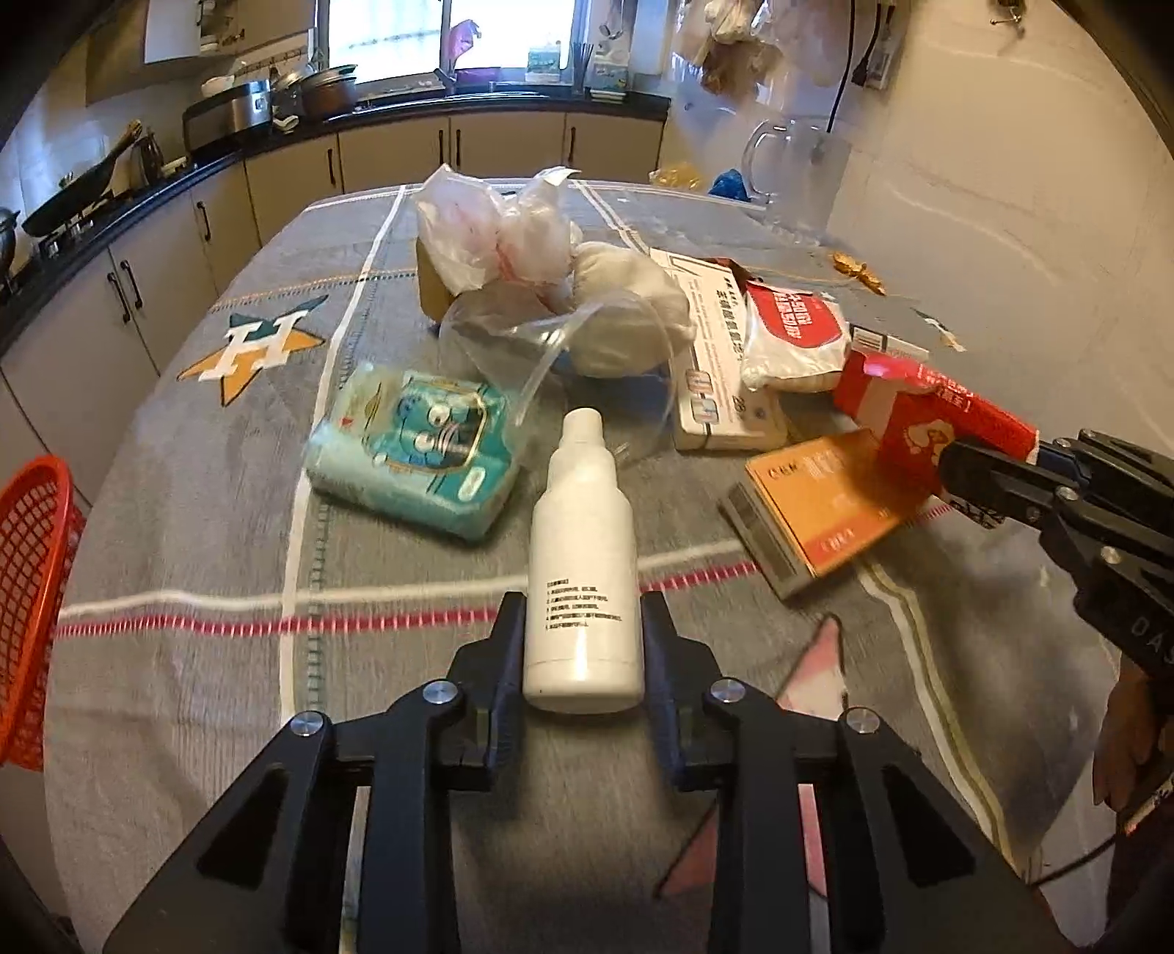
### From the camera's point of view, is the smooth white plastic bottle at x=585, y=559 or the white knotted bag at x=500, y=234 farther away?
white knotted bag

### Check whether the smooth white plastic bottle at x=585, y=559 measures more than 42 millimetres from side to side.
no

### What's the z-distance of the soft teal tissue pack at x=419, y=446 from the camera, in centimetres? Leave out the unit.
14.4

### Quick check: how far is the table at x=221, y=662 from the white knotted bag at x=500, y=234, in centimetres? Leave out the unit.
17.2

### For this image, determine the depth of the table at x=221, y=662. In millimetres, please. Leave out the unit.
100

